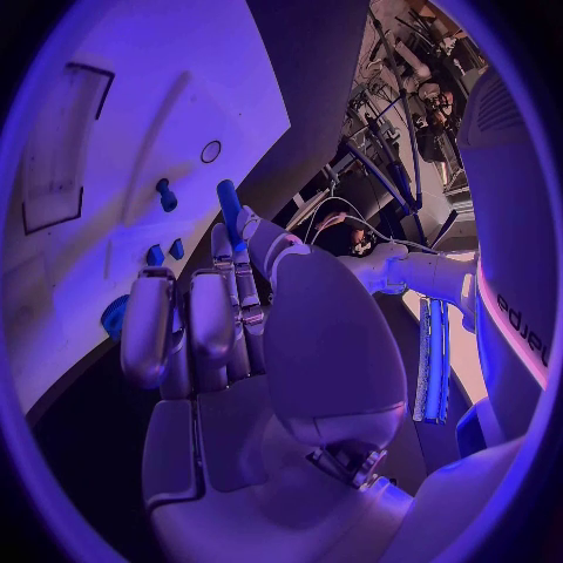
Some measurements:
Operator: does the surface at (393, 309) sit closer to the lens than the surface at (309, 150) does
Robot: No.
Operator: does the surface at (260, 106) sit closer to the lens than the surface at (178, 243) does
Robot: Yes.
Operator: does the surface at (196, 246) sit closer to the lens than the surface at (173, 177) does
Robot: No.
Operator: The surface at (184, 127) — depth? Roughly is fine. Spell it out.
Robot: Eighty millimetres.
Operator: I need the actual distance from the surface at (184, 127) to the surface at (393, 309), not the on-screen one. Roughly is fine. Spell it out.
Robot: Two thousand six hundred forty-eight millimetres.
